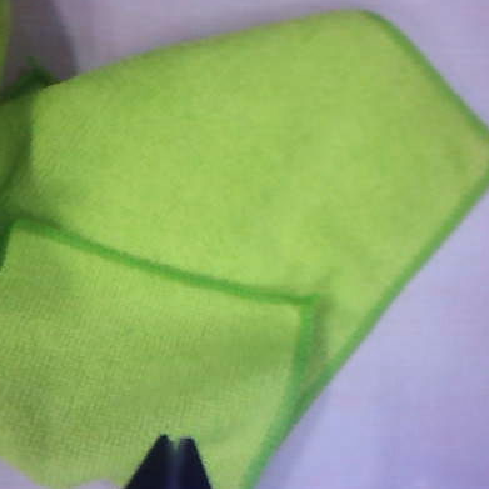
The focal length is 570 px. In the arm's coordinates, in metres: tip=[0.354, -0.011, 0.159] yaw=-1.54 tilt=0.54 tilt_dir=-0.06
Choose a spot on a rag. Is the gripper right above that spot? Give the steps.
Rag: at (156, 280)
Spot straight below the gripper: (187, 332)
Error right in the picture ≈ -0.012 m
Error up in the picture ≈ 0.018 m
Picture right, in the arm's axes = (cos(yaw), sin(yaw)) = (cos(-1.54), sin(-1.54)) = (0.031, -1.000)
Picture up, in the arm's axes = (-sin(yaw), cos(yaw)) = (1.000, 0.031)
Move = error right · picture right + error up · picture up = -0.012 · (0.031, -1.000) + 0.018 · (1.000, 0.031) = (0.018, 0.013) m
Target = tip + move = (0.354, -0.011) + (0.018, 0.013) = (0.372, 0.002) m
Length of the move = √(0.018² + 0.013²) = 0.022 m
Lined up (within 0.02 m)? 0.022 ≥ 0.02, so no
